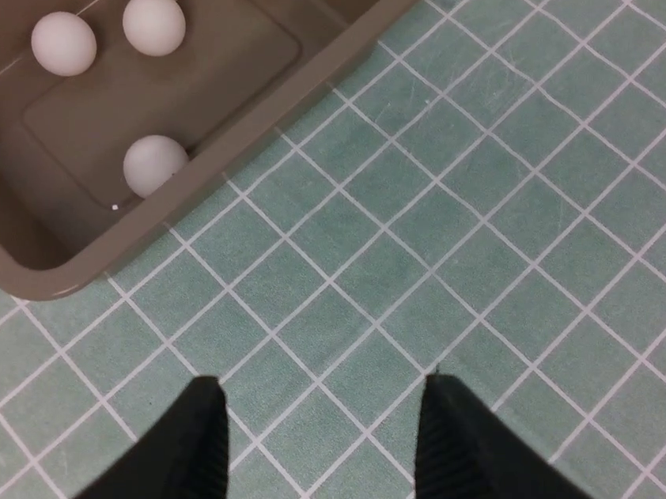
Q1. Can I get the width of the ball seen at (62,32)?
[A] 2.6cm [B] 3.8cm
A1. B

